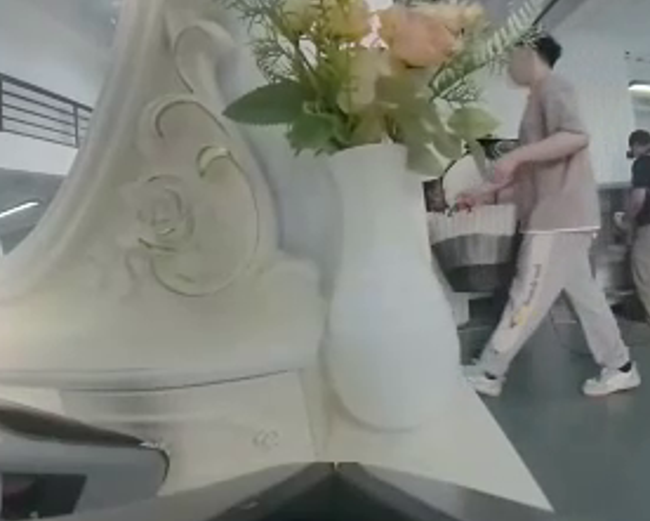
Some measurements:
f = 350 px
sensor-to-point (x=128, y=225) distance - 31 cm
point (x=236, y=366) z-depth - 19 cm
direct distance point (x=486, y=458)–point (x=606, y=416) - 165 cm
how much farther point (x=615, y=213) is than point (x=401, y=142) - 248 cm
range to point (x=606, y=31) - 252 cm
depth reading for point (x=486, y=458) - 19 cm
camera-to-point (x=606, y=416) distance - 124 cm
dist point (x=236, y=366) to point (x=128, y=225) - 21 cm
